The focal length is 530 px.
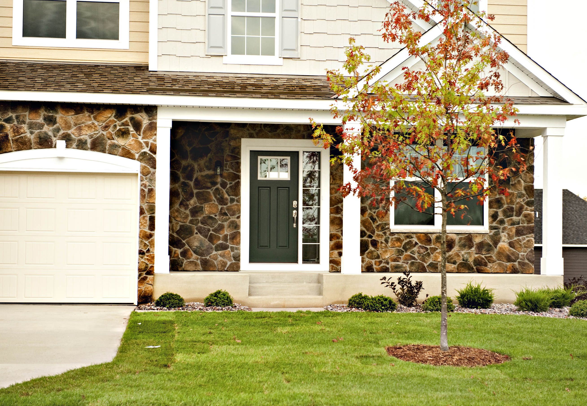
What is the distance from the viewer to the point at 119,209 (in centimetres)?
905

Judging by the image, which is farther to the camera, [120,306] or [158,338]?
[120,306]

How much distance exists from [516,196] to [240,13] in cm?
630

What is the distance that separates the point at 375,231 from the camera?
10258mm

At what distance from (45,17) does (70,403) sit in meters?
8.15

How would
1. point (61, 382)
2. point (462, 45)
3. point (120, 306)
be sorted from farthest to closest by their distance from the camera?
point (120, 306)
point (462, 45)
point (61, 382)

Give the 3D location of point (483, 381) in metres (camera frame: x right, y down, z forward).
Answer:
(1.81, 1.70, 5.09)

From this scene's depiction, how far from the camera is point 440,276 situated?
9.53 meters

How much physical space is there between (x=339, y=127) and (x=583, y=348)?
401 cm

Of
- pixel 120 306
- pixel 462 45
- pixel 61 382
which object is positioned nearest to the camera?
pixel 61 382

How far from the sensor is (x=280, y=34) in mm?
9867

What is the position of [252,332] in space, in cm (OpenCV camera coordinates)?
(-54, 170, 701)

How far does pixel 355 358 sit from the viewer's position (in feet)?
19.1

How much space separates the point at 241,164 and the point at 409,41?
4808mm

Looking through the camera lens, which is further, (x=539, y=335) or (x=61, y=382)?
(x=539, y=335)

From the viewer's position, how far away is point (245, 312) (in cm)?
837

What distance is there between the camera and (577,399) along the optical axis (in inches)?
180

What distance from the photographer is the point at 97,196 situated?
9023mm

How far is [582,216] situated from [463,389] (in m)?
11.8

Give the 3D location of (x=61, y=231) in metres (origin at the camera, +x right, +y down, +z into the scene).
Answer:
(-3.89, 0.47, 8.95)

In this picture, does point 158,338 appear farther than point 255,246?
No

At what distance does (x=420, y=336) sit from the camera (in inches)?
271

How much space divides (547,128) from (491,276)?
9.25 feet
